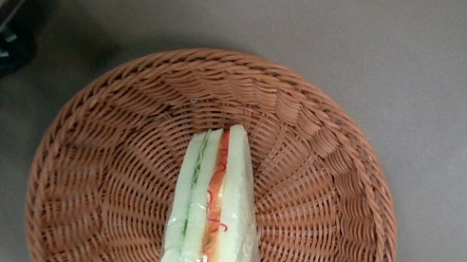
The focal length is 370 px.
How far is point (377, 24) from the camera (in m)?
0.297
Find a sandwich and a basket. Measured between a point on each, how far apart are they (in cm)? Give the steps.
Sandwich: at (211, 230), depth ≈ 24.1 cm
Basket: at (333, 173), depth ≈ 30.8 cm
Offset in the image plane ≈ 9.5 cm
Depth offset = 30.8 - 24.1 = 6.7 cm
Straight-line distance = √(offset in the image plane² + depth offset²) = √(9.5² + 6.7²) = 11.6 cm
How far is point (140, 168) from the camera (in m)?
0.320
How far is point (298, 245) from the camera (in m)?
0.322
